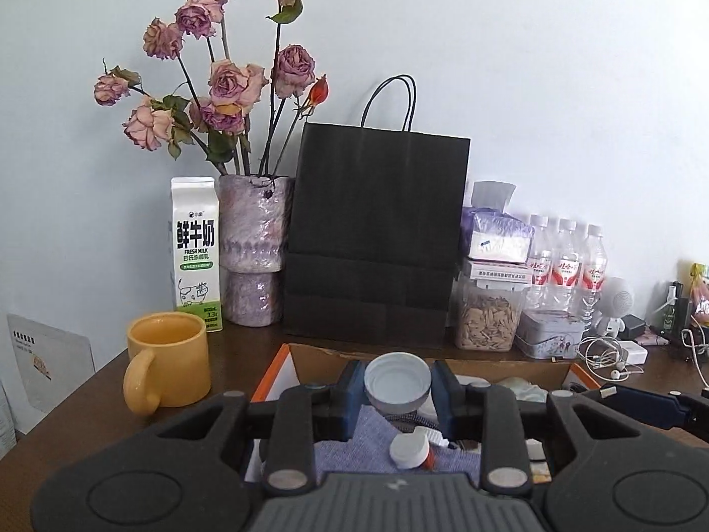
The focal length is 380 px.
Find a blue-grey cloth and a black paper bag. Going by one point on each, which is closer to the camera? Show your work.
Blue-grey cloth: pixel (361, 450), depth ≈ 24.4 cm
Black paper bag: pixel (376, 233), depth ≈ 55.7 cm
Compare the depths: 24.4 < 55.7
Answer: blue-grey cloth
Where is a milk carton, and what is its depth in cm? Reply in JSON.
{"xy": [196, 253], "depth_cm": 49.2}
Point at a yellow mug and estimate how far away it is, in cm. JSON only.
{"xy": [167, 364], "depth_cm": 32.1}
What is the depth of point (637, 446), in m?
0.060
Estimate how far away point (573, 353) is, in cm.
58.9
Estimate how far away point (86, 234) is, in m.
0.632
